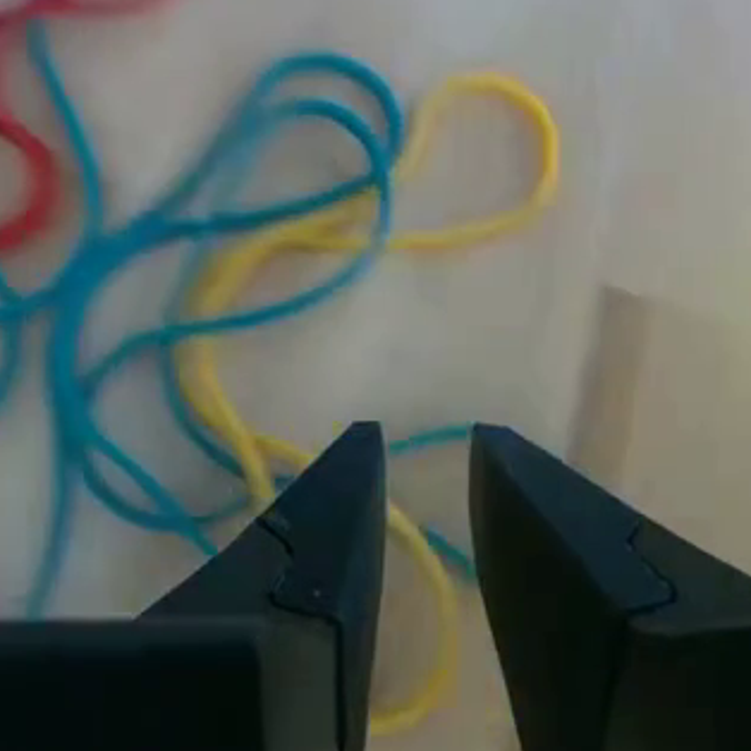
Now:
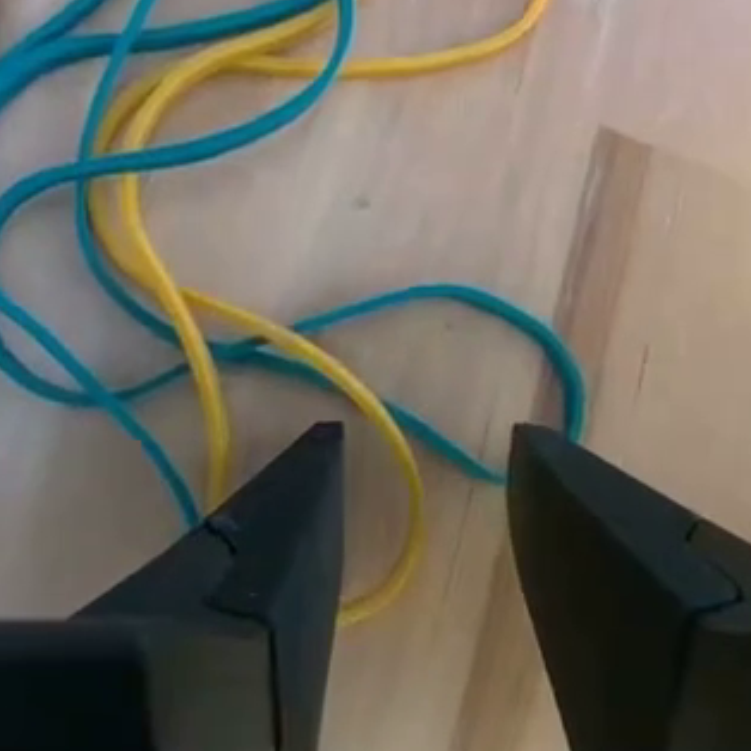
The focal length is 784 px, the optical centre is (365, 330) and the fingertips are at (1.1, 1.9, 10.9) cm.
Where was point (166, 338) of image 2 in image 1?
[235, 473]
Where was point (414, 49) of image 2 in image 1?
[443, 224]
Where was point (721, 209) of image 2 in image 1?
[713, 350]
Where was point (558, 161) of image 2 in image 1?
[567, 316]
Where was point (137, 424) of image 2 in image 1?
[210, 545]
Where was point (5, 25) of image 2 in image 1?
[113, 215]
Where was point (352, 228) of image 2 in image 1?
[394, 378]
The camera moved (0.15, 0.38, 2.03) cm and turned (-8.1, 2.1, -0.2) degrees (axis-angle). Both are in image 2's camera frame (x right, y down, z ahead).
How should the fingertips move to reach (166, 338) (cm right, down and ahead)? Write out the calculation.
Same point in image 1: (235, 473)
Lens distortion: small
Without the rotation = (235, 473) rotated by (8.1, -2.1, 0.2) degrees = (207, 361)
Disparity in x = 207 - 166 = 41 px
Pixels from centre = 207 - 365 = -158 px
Depth = (focal length · move right - pixels from centre · move ahead) / disparity = (784 · 0.15 - (-158) · 2.03) / 41 = (117.6 - (-320.74)) / 41 = 438.34 / 41 = 10.7 cm
Right of the camera = (x - centre x) · depth / focal length = (166 - 365) · 10.7 / 784 = -2.7 cm
Down from the camera = (y - centre y) · depth / focal length = (338 - 330) · 10.7 / 784 = 0.1 cm
Offset = (right, down, depth) - fingertips = (-2.7, 0.1, 10.7) - (1.1, 1.9, 10.9) = (-3.8, -1.8, -0.2) cm
Would closing now pinch that exact spot? maybe
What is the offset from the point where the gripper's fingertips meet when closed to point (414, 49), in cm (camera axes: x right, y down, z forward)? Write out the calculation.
Same point in image 1: (443, 224)
Lens distortion: small
Without the rotation = (443, 224) rotated by (8.1, -2.1, 0.2) degrees = (416, 109)
Disparity in y = 109 - 49 = 60 px
Pixels from centre = 109 - 330 = -221 px
Depth = (focal length · move down - pixels from centre · move ahead) / disparity = (784 · 0.38 - (-221) · 2.03) / 60 = (297.92 - (-448.63)) / 60 = 746.55 / 60 = 12.4 cm
Right of the camera = (x - centre x) · depth / focal length = (414 - 365) · 12.4 / 784 = 0.8 cm
Down from the camera = (y - centre y) · depth / focal length = (49 - 330) · 12.4 / 784 = -4.4 cm
Offset = (right, down, depth) - fingertips = (0.8, -4.4, 12.4) - (1.1, 1.9, 10.9) = (-0.3, -6.3, 1.5) cm
Would closing now pinch that exact spot? no
